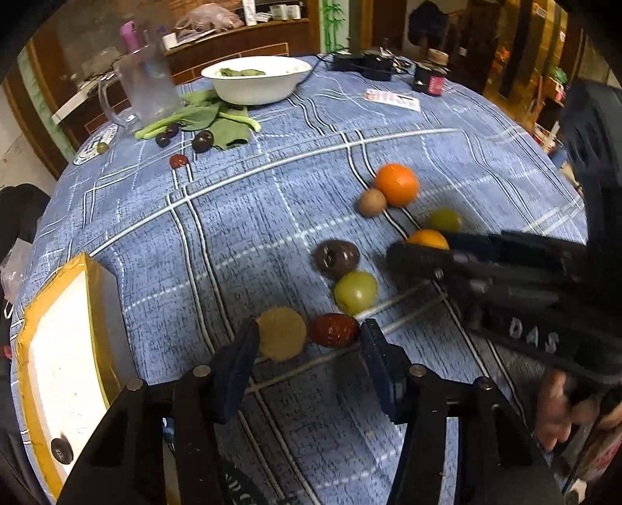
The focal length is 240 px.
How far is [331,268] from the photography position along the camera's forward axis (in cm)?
14.0

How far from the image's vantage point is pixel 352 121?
9.43 inches

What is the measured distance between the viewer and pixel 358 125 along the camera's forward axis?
233 millimetres

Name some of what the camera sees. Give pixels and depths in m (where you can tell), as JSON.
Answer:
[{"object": "red date", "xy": [334, 330], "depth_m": 0.121}, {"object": "green fruit", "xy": [355, 292], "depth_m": 0.128}, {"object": "white bowl", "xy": [256, 80], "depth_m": 0.216}, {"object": "yellow-rimmed white tray", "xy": [90, 307]}, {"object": "dark fruit", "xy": [336, 258], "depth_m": 0.140}, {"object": "pale round slice", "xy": [281, 337], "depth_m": 0.117}]

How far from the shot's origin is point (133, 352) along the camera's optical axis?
12.8cm

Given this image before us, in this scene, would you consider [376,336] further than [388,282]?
No

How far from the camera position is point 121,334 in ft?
0.419

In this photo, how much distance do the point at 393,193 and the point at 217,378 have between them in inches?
6.30

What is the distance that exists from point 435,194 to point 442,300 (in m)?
0.099

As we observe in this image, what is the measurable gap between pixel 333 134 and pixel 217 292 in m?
0.162

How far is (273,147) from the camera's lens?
0.705ft

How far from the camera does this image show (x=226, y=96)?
9.68 inches

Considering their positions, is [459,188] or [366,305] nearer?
[366,305]

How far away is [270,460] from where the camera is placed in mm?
99

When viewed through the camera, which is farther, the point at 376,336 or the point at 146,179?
the point at 146,179

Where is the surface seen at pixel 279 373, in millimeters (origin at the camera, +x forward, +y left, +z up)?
(125, 17, -64)

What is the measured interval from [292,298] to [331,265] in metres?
0.032

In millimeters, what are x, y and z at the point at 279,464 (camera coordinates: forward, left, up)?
(98, 17, -114)
